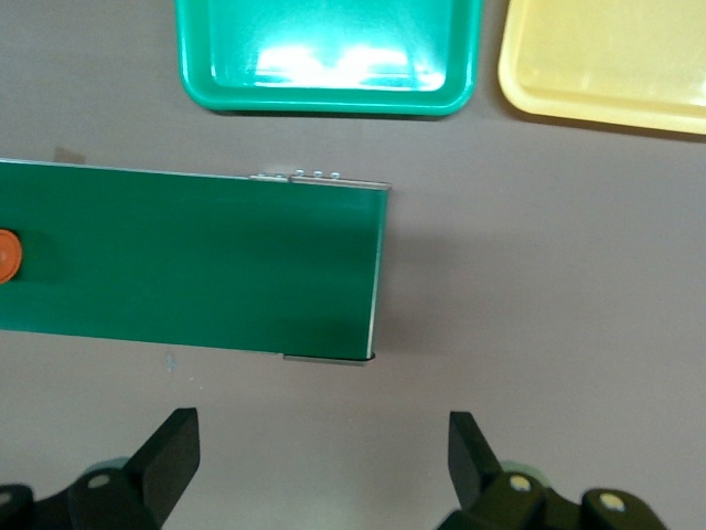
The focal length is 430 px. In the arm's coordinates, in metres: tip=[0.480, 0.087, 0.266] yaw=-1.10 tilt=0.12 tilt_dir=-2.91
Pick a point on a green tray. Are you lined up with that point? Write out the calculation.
Green tray: pixel (260, 264)
Going straight down, the gripper lands at: (347, 282)
Gap right in the picture ≈ -0.072 m
Gap up in the picture ≈ 0.018 m
Picture right, in the arm's axes = (cos(yaw), sin(yaw)) = (cos(-1.10), sin(-1.10)) = (0.454, -0.891)
Picture up, in the arm's axes = (-sin(yaw), cos(yaw)) = (0.891, 0.454)
Move = gap right · picture right + gap up · picture up = -0.072 · (0.454, -0.891) + 0.018 · (0.891, 0.454) = (-0.017, 0.072) m
New position = tip + move = (0.480, 0.087) + (-0.017, 0.072) = (0.463, 0.159) m
Length of the move = √((-0.017)² + 0.072²) = 0.074 m
Lined up (within 0.02 m)? 0.074 ≥ 0.02, so no
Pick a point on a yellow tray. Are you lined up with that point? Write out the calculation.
Yellow tray: pixel (611, 61)
Going straight down, the gripper lands at: (347, 282)
Gap right in the picture ≈ 0.234 m
Gap up in the picture ≈ 0.184 m
Picture right, in the arm's axes = (cos(yaw), sin(yaw)) = (cos(-1.10), sin(-1.10)) = (0.454, -0.891)
Picture up, in the arm's axes = (-sin(yaw), cos(yaw)) = (0.891, 0.454)
Move = gap right · picture right + gap up · picture up = 0.234 · (0.454, -0.891) + 0.184 · (0.891, 0.454) = (0.270, -0.125) m
New position = tip + move = (0.480, 0.087) + (0.270, -0.125) = (0.750, -0.038) m
Length of the move = √(0.270² + (-0.125)²) = 0.298 m
Lined up (within 0.02 m)? 0.298 ≥ 0.02, so no
